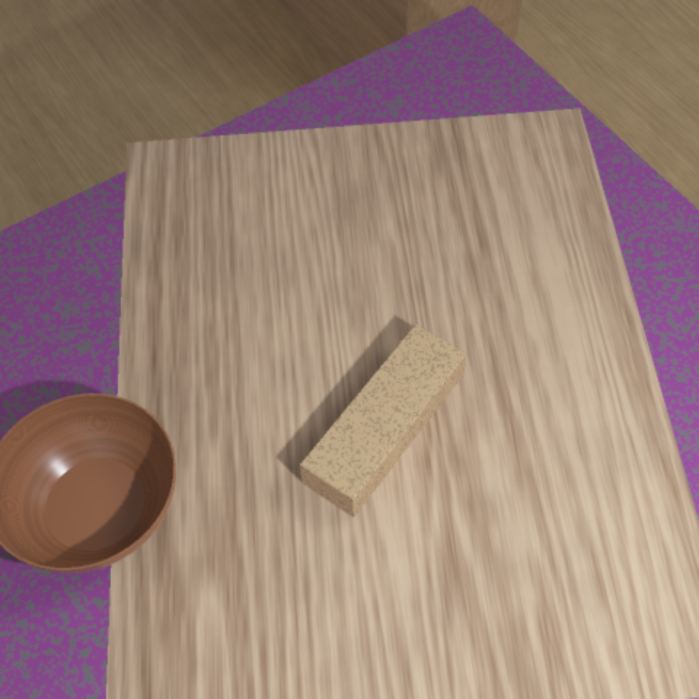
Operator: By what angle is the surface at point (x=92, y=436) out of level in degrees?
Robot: 47
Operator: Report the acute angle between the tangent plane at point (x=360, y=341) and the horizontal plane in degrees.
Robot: 0
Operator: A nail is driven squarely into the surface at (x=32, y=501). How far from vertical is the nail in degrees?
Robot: 43
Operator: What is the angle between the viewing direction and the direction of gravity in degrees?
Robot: 32
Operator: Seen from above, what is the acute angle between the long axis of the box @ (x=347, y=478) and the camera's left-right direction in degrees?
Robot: 54
